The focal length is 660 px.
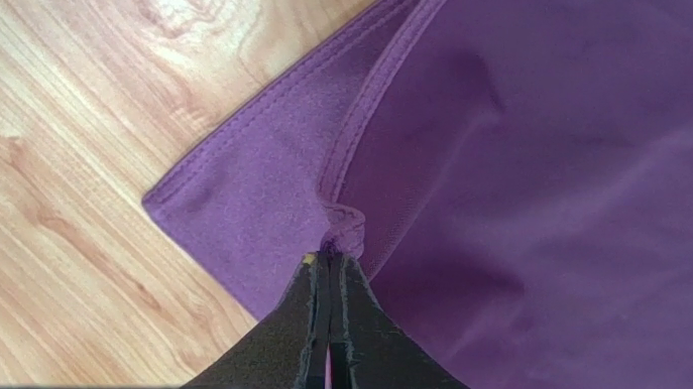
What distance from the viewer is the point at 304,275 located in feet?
0.422

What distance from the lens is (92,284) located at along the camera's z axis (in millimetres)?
259

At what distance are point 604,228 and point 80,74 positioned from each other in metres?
0.205

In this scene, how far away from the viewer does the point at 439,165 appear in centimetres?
24.1

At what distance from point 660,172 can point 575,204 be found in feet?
0.110

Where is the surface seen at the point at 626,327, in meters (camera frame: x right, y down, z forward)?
(0.119, 0.056, 0.281)

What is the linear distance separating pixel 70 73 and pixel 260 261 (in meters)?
0.098

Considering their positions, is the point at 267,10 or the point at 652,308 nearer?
the point at 267,10

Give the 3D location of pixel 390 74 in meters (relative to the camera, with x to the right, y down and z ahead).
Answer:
(0.015, -0.042, 0.227)

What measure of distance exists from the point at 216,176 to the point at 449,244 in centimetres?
9.2

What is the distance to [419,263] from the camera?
0.840 feet

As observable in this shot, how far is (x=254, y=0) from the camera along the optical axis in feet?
0.715

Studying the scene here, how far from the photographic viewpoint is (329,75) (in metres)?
0.227

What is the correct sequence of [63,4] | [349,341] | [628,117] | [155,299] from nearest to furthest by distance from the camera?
[349,341]
[63,4]
[628,117]
[155,299]

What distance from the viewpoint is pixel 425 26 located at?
222 mm

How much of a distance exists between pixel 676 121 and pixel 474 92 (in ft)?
0.254

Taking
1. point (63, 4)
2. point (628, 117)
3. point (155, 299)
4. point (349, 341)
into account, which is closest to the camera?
point (349, 341)

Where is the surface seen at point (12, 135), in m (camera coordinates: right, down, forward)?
(-0.120, -0.021, 0.232)

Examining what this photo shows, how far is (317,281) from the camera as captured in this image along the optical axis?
0.126m

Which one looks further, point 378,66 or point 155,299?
point 155,299

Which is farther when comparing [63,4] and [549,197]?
[549,197]

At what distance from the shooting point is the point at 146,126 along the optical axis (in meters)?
0.233

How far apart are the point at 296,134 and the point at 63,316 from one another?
0.407 ft
